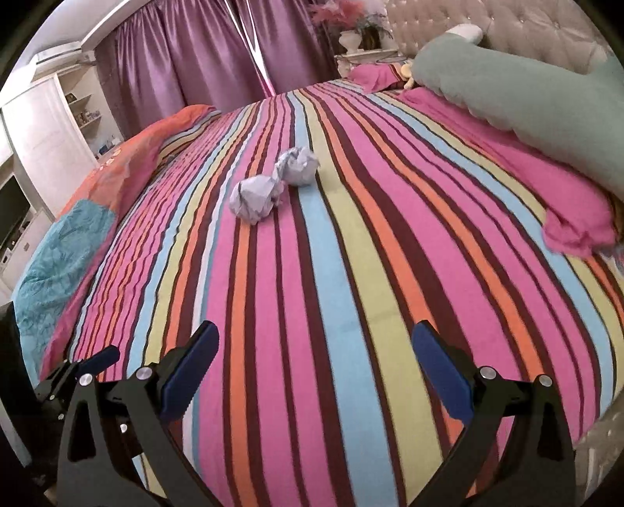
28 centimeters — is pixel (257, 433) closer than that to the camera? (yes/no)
yes
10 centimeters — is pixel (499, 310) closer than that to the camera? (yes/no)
no
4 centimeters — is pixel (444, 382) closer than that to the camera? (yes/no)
no
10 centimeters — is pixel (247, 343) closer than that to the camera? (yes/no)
no
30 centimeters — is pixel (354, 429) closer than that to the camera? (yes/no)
yes
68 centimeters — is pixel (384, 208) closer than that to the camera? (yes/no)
yes
